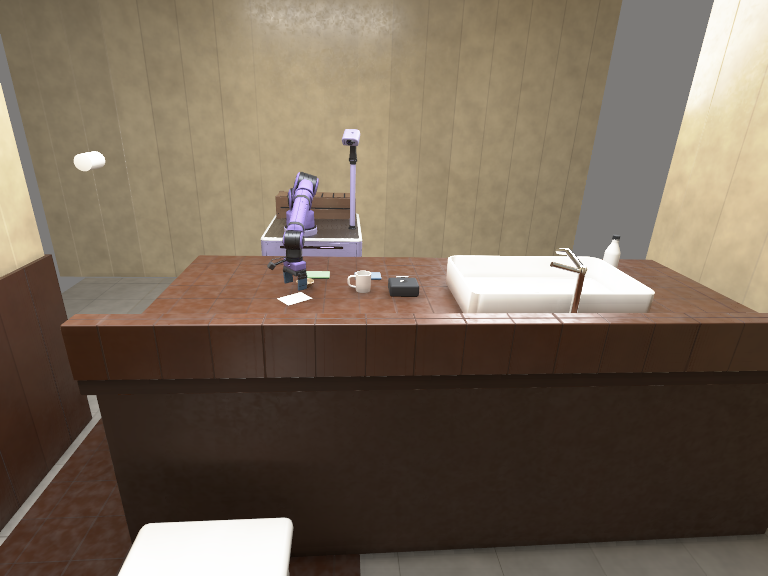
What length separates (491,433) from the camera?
5.266 ft

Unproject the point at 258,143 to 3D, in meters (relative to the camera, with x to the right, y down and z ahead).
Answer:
(-1.151, -1.325, 4.112)

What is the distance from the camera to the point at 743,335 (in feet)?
4.718

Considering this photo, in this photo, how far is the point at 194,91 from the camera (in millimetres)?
3912

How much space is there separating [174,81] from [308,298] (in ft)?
10.029

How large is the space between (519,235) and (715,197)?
2222 mm

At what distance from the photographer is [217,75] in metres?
3.880

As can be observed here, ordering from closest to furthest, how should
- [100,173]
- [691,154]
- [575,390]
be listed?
[575,390] → [691,154] → [100,173]

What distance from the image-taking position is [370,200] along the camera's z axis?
4.391 metres

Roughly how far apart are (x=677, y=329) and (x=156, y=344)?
1578mm

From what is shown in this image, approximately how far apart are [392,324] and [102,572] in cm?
147.6

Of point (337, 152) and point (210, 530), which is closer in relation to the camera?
point (210, 530)

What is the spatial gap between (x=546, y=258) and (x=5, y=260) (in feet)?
7.830

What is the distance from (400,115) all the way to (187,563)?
12.405ft

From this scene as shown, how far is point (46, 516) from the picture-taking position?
6.180 feet

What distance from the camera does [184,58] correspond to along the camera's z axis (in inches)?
150.10

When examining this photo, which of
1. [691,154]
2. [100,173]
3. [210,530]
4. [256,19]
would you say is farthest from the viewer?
[100,173]

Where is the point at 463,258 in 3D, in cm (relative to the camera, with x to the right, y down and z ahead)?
(38.0, -14.1, 214.5)

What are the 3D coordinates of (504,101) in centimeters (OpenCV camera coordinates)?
(111.5, -172.6, 415.1)

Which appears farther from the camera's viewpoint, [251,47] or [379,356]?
[251,47]

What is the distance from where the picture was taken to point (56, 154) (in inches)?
157.82

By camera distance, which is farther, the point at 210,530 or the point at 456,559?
the point at 456,559

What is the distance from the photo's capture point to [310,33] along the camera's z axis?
3.820 meters
